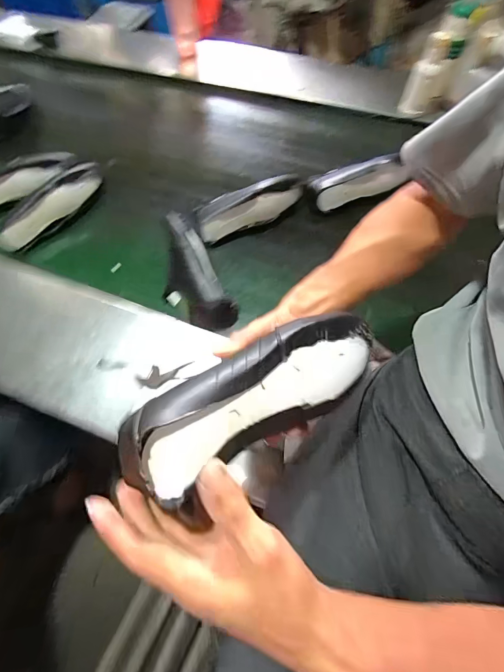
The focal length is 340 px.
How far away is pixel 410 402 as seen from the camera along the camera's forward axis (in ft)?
1.382

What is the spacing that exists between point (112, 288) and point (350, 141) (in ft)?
2.465

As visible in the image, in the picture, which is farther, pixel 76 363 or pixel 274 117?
pixel 274 117

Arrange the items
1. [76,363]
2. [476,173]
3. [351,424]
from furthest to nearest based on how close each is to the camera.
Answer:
1. [76,363]
2. [351,424]
3. [476,173]

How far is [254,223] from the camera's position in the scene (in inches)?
29.80

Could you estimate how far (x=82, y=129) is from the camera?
0.969m

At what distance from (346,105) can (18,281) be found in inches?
39.00

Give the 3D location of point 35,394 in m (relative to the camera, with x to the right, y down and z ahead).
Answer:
(-0.390, 0.088, 0.646)

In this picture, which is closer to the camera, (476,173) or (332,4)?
(476,173)

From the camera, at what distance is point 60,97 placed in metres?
0.953

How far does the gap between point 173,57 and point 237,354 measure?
127.6 cm

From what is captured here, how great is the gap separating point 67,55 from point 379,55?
47.28 inches

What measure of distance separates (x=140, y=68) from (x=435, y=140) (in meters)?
1.284

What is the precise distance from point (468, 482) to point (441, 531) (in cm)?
6.9

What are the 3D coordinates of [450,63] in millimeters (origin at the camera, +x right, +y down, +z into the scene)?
(515, -710, 746)

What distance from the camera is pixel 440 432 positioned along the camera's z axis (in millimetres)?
394

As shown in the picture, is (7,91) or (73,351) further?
(7,91)

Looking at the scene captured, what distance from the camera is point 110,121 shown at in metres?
0.987

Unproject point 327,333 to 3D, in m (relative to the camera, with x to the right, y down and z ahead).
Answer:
(0.073, -0.010, 0.339)

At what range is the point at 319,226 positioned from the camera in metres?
0.781

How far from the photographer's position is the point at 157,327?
0.692 meters

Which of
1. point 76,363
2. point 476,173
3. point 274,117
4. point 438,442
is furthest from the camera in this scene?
point 274,117

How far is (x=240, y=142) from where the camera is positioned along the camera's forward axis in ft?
2.858
